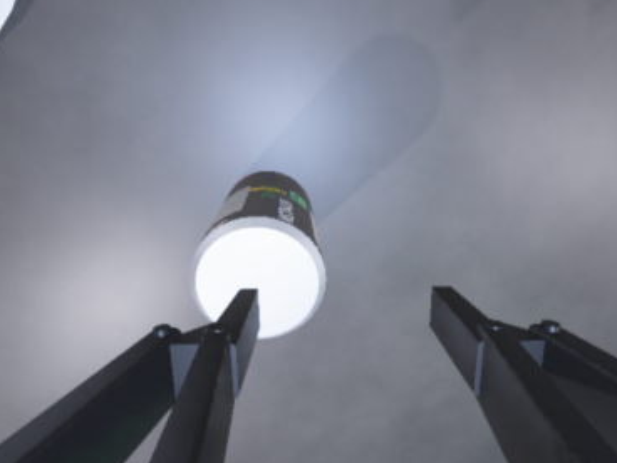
Of the two, the spot at pixel (537,32) and the can at (262,254), which one is farther back? Use a full sentence. -> Of the two, the spot at pixel (537,32) and the can at (262,254), the farther is the spot at pixel (537,32).
The spot at pixel (428,176) is how far from the camera? Use a full sentence. -> The range from the camera to the spot at pixel (428,176) is 11.7 inches.
Check which of the spot at pixel (530,240) and the spot at pixel (282,228) is farther from the camera. Use a full sentence. -> For the spot at pixel (530,240) versus the spot at pixel (282,228), the deeper object is the spot at pixel (530,240).
